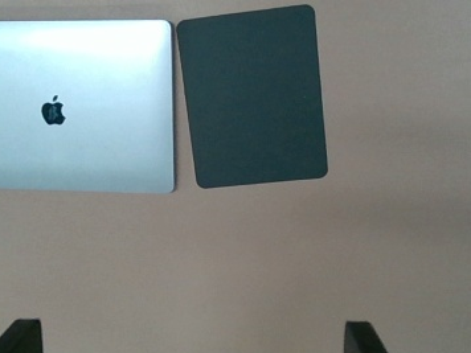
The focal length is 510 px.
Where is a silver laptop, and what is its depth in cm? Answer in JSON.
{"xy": [57, 105], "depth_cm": 63.6}
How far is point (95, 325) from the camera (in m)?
0.70
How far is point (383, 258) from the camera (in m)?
0.65
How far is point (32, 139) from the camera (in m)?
0.65
